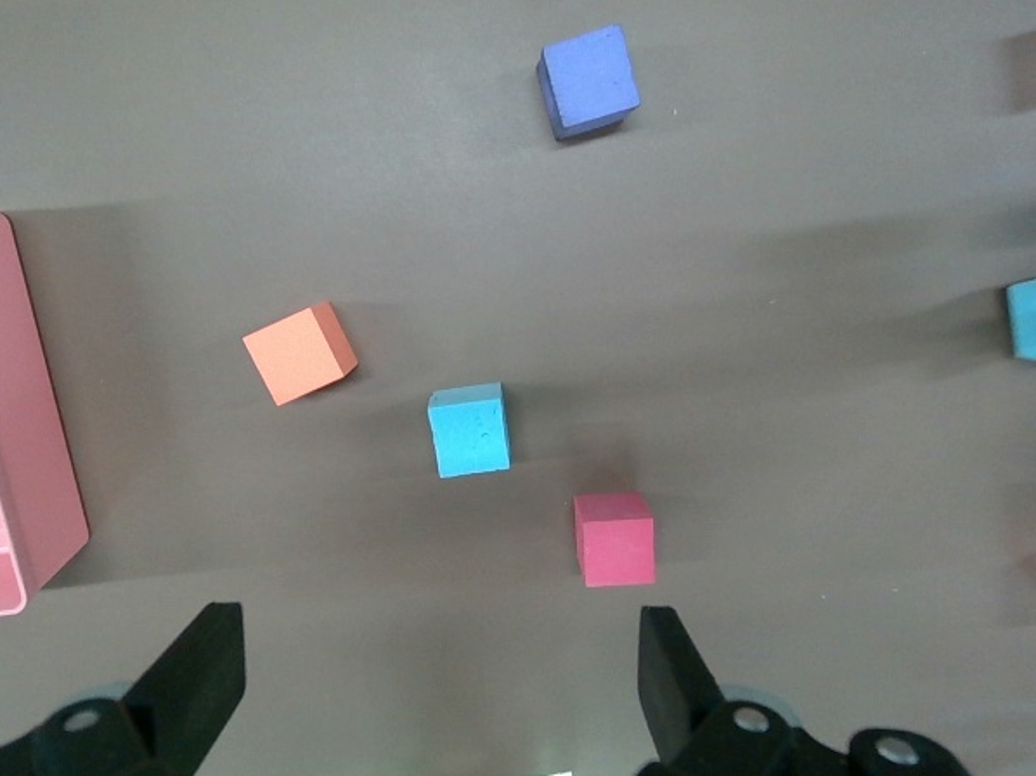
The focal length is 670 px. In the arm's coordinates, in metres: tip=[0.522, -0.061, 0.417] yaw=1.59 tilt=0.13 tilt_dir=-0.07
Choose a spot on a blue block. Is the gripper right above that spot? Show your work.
Blue block: at (588, 82)
Where the gripper would land: (480, 333)
Error right in the image ~ 0.084 m
Error up in the image ~ 0.192 m
Image right, in the arm's axes = (cos(yaw), sin(yaw)) = (cos(1.59), sin(1.59)) = (-0.019, 1.000)
Image up, in the arm's axes = (-sin(yaw), cos(yaw)) = (-1.000, -0.019)
Move = error right * image right + error up * image up = 0.084 * (-0.019, 1.000) + 0.192 * (-1.000, -0.019) = (-0.194, 0.080) m
Goal = tip + move = (0.522, -0.061) + (-0.194, 0.080) = (0.328, 0.019) m
Length of the move = sqrt((-0.194)**2 + 0.080**2) = 0.210 m
Lined up (within 0.02 m)? 0.210 >= 0.02, so no
